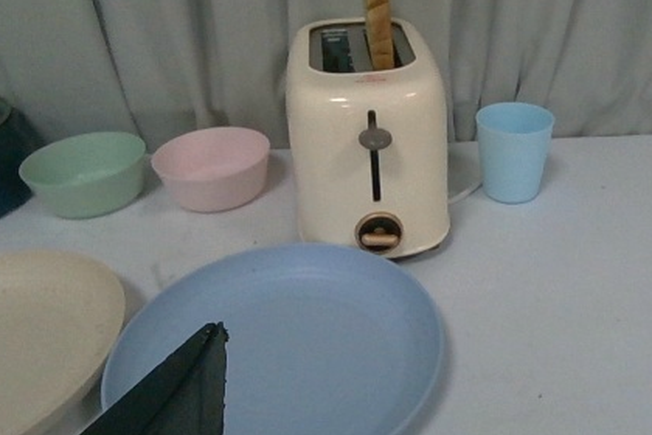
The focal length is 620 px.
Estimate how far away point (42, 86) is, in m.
0.661
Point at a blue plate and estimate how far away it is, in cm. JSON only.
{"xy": [336, 336], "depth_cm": 46.8}
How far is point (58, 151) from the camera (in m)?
0.668
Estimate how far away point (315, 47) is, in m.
0.566
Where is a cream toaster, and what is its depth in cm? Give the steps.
Pixel: (367, 126)
Edge pixels: (290, 140), (445, 136)
Span in the image = sqrt((445 - 290)^2 + (140 - 136)^2) = 155 px
True span ≈ 12.5 cm
Depth = focal length * true span / span in the image = 620 * 12.5 / 155 = 50.0 cm
